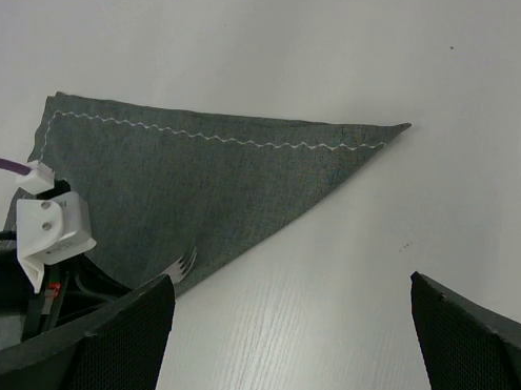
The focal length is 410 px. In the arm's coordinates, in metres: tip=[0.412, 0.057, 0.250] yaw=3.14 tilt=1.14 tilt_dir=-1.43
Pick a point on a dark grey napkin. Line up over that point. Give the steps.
Dark grey napkin: at (173, 181)
Where the gripper would land: (371, 307)
Offset right in the image: about -0.214 m
Offset up in the image: about 0.145 m
Image right, in the arm's axes = (cos(yaw), sin(yaw)) = (cos(3.14), sin(3.14)) = (-1.000, 0.002)
Image up, in the arm's axes = (-sin(yaw), cos(yaw)) = (-0.002, -1.000)
Move = offset right * image right + offset up * image up = -0.214 * (-1.000, 0.002) + 0.145 * (-0.002, -1.000) = (0.214, -0.145) m
Target = tip + move = (0.412, 0.057) + (0.214, -0.145) = (0.626, -0.088) m
Length of the move = sqrt(0.214^2 + (-0.145)^2) = 0.258 m
Lined up to begin with (within 0.02 m)? 0.258 >= 0.02, so no
